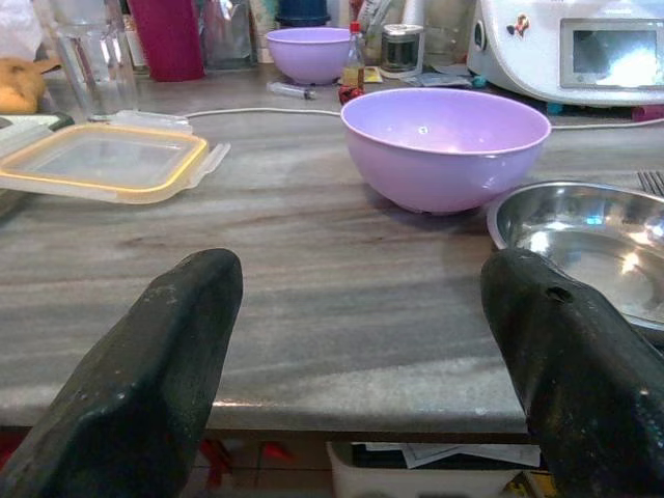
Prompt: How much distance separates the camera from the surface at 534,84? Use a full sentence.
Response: Seen from the camera, the surface at 534,84 lies at a depth of 47cm.

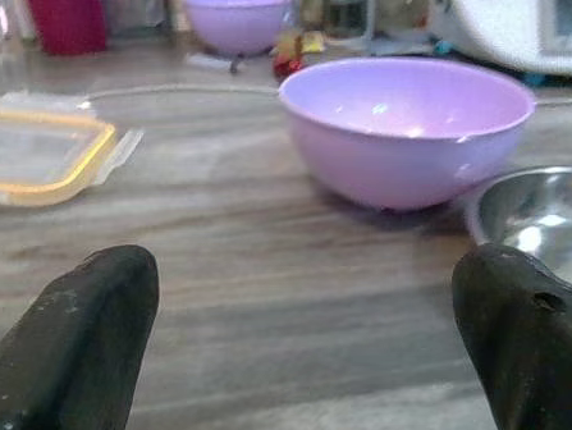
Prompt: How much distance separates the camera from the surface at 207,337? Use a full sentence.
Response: Seen from the camera, the surface at 207,337 lies at a depth of 22cm.

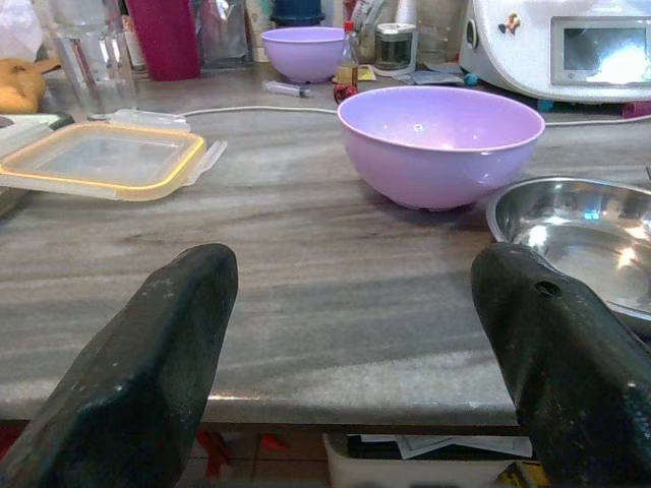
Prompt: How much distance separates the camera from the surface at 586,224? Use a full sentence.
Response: Seen from the camera, the surface at 586,224 lies at a depth of 26cm.

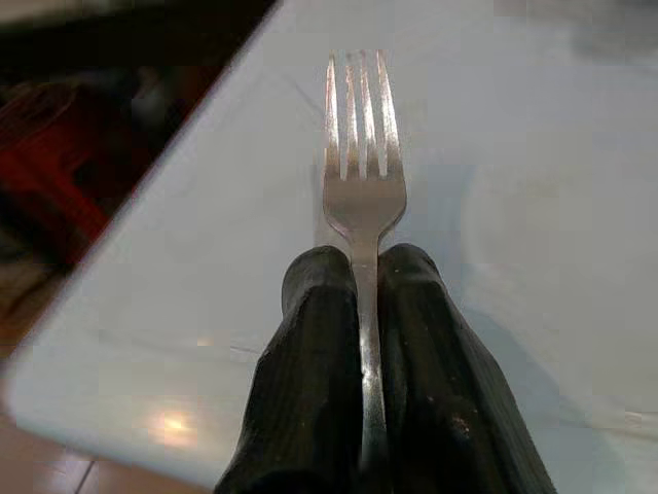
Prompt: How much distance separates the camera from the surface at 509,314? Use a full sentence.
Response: Seen from the camera, the surface at 509,314 lies at a depth of 10cm.

